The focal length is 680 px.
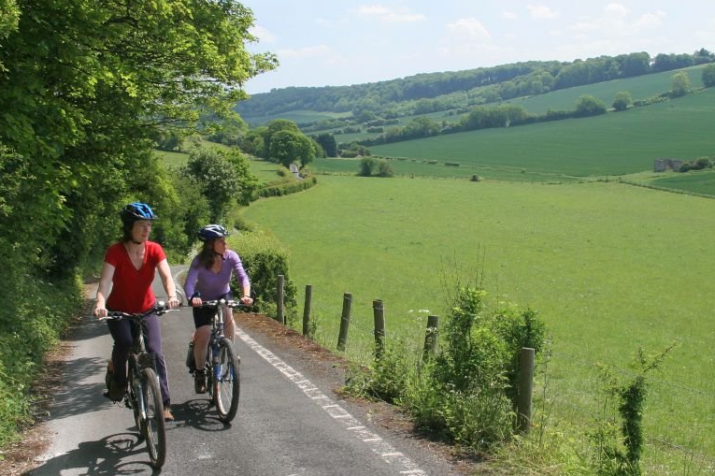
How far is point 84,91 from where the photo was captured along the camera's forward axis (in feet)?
38.2

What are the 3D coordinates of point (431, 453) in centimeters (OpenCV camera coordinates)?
(66, 192, 608)

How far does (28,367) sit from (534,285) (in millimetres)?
30878

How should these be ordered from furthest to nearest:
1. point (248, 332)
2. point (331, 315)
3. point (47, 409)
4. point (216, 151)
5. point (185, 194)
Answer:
1. point (216, 151)
2. point (185, 194)
3. point (331, 315)
4. point (248, 332)
5. point (47, 409)

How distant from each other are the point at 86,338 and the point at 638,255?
40805 millimetres

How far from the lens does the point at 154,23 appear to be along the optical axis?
495 inches

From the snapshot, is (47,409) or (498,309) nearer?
(498,309)

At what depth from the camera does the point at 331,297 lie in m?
31.9

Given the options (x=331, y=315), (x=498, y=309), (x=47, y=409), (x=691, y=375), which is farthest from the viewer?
(x=331, y=315)

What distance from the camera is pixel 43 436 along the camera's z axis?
274 inches

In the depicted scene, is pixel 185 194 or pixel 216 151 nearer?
pixel 185 194

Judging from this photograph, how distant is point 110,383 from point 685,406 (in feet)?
43.1

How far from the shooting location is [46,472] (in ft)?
19.2

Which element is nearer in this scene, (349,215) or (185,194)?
(185,194)

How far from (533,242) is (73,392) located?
4751cm

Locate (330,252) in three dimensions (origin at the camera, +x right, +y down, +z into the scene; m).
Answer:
(-1.97, 1.02, 49.67)

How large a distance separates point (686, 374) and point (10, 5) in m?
18.8

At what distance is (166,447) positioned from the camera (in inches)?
250

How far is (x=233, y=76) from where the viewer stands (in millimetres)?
15507

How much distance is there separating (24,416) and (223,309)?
2.39 m

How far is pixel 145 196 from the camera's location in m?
37.3

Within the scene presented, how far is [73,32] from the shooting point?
10761 millimetres

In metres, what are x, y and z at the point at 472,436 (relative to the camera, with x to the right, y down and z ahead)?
(1.06, 1.82, 6.26)
